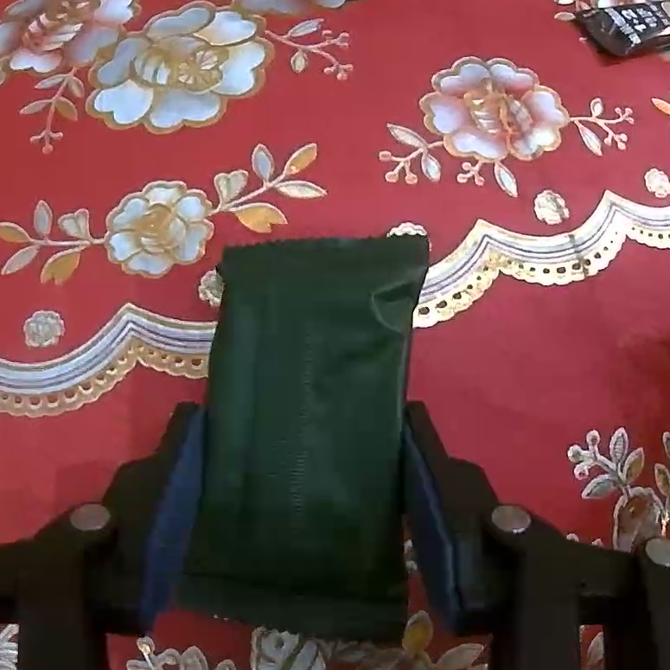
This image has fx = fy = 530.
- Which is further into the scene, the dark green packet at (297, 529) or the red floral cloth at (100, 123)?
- the red floral cloth
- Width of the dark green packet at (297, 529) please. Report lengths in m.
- 0.042 m
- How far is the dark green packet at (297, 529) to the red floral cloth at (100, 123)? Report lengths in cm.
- 13.0 cm
